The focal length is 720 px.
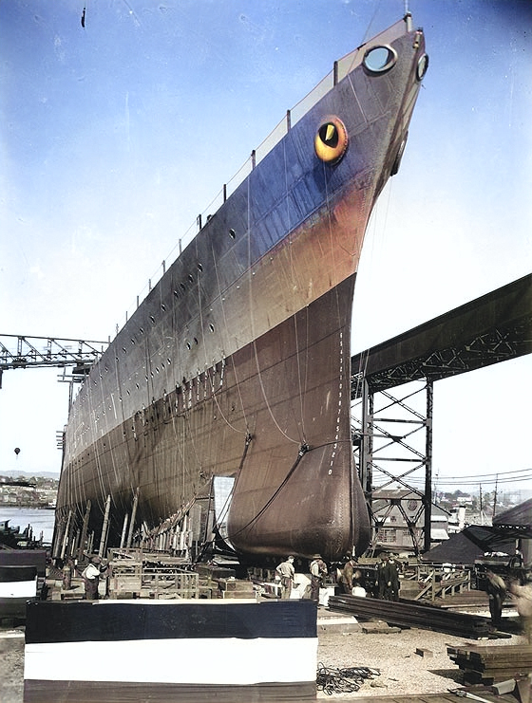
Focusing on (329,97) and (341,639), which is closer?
(341,639)

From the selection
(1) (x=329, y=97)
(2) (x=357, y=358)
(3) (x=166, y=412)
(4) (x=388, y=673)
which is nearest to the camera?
(4) (x=388, y=673)

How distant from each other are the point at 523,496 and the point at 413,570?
14.6ft

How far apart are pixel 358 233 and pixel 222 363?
4066mm

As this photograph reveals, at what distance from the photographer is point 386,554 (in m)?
19.1

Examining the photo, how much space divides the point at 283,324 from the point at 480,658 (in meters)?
5.72

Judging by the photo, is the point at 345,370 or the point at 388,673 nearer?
the point at 388,673

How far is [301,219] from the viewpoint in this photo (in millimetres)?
10688

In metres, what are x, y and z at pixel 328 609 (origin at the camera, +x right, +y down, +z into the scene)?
(0.91, 3.78, 10.48)

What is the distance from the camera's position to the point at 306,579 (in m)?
9.32

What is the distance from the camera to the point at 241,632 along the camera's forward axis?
18.3ft

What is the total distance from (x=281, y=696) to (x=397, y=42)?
309 inches

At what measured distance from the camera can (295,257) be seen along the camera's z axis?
35.5 feet

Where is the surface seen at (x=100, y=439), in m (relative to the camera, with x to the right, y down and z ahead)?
(-5.78, 3.08, 24.95)

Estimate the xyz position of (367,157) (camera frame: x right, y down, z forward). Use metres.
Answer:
(1.37, -2.63, 9.71)

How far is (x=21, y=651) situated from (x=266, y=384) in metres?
5.12

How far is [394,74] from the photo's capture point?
30.3ft

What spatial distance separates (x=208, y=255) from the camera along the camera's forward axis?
44.8ft

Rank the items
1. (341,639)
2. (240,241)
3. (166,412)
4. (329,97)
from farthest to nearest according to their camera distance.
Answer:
(166,412), (240,241), (329,97), (341,639)

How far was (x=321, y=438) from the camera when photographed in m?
9.80

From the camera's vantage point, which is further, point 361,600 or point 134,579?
point 361,600

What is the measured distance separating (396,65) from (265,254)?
3.53 meters

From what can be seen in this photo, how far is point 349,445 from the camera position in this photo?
31.1 ft
